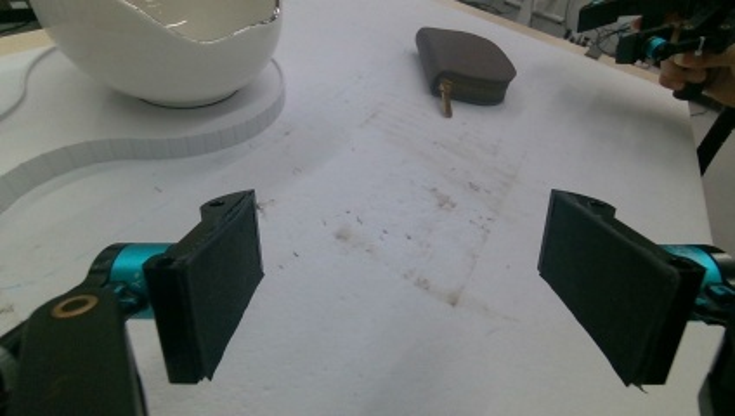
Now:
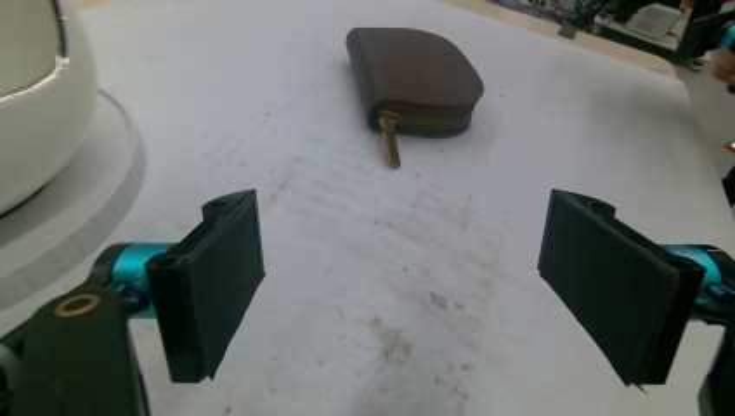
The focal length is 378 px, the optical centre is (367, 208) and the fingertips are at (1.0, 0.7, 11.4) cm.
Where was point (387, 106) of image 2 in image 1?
[446, 76]
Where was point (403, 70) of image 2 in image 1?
[457, 55]
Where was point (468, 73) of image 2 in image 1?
[505, 62]
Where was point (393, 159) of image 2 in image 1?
[447, 111]
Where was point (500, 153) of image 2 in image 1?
[524, 119]
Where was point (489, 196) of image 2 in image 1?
[514, 142]
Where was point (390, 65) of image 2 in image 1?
[449, 51]
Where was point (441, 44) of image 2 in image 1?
[485, 42]
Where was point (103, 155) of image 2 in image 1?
[267, 85]
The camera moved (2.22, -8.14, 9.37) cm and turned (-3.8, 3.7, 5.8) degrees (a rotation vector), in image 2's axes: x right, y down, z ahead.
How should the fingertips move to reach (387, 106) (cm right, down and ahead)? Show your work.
Same point in image 1: (446, 76)
Lens distortion: small
Corrected for the turn = (446, 76) rotated by (3.8, -3.7, -5.8) degrees = (407, 42)
Shift in y = 42 − 106 = -64 px
Pixels from centre = 42 − 208 = -166 px
Depth = (focal length × move down − pixels from centre × move ahead) ÷ shift = (378 × (-8.14) − (-166) × 9.37) ÷ (-64) = (-3076.92 − (-1555.42)) ÷ (-64) = -1521.5 ÷ (-64) = 23.8 cm
Right of the camera = (x − centre x) × depth ÷ focal length = (387 − 367) × 23.8 ÷ 378 = 1.3 cm
Down from the camera = (y − centre y) × depth ÷ focal length = (106 − 208) × 23.8 ÷ 378 = -6.4 cm
Offset = (right, down, depth) − fingertips = (1.3, -6.4, 23.8) − (1.0, 0.7, 11.4) = (0.3, -7.1, 12.4) cm
If I closed now, would that point be between the fingertips? no
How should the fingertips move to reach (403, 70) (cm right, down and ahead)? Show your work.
Same point in image 1: (457, 55)
Lens distortion: small
Corrected for the turn = (457, 55) rotated by (3.8, -3.7, -5.8) degrees = (417, 20)
Shift in y = 20 − 70 = -50 px
Pixels from centre = 20 − 208 = -188 px
Depth = (focal length × move down − pixels from centre × move ahead) ÷ shift = (378 × (-8.14) − (-188) × 9.37) ÷ (-50) = (-3076.92 − (-1761.56)) ÷ (-50) = -1315.36 ÷ (-50) = 26.3 cm
Right of the camera = (x − centre x) × depth ÷ focal length = (403 − 367) × 26.3 ÷ 378 = 2.5 cm
Down from the camera = (y − centre y) × depth ÷ focal length = (70 − 208) × 26.3 ÷ 378 = -9.6 cm
Offset = (right, down, depth) − fingertips = (2.5, -9.6, 26.3) − (1.0, 0.7, 11.4) = (1.5, -10.3, 14.9) cm
If I closed now, would that point be between the fingertips? no
